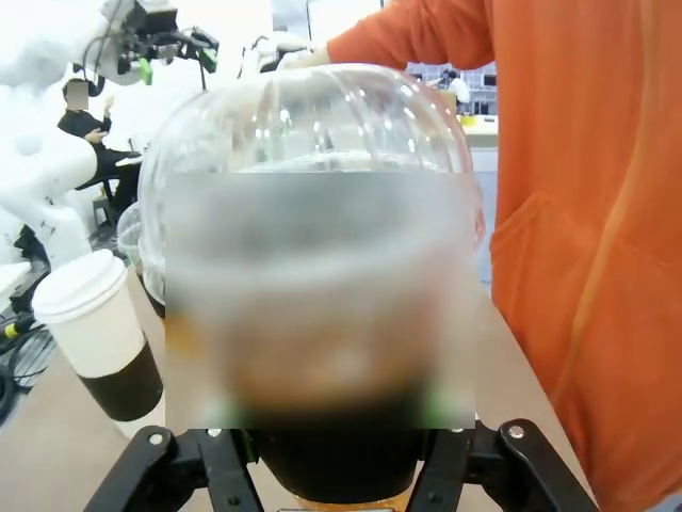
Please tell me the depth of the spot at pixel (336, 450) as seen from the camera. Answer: 10.4 cm.
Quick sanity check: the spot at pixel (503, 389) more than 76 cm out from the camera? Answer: No.
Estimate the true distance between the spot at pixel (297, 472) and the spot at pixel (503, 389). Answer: 28.5 cm.
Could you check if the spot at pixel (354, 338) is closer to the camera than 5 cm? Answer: No.
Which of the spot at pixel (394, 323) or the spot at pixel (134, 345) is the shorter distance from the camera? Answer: The spot at pixel (394, 323).
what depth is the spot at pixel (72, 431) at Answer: 31.2 cm.
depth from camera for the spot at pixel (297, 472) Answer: 10.9 cm.
